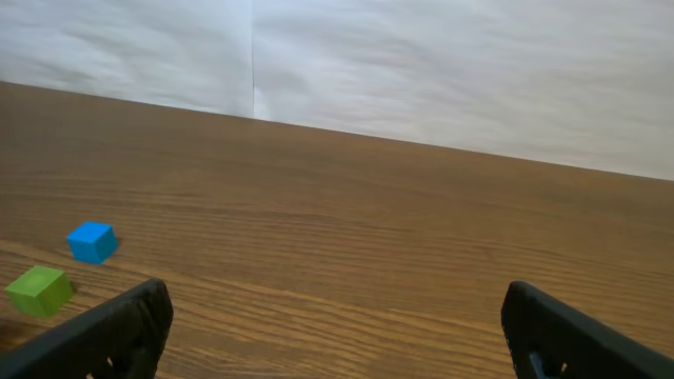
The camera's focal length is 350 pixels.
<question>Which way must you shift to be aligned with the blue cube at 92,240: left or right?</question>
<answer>Pretty sure it's left.</answer>
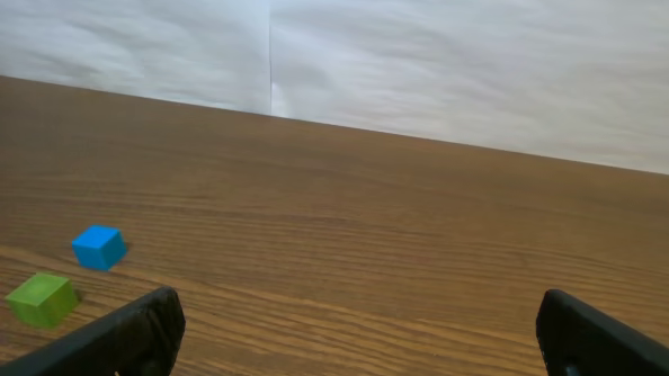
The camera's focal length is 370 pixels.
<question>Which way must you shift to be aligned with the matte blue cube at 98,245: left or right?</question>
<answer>Pretty sure it's left.</answer>
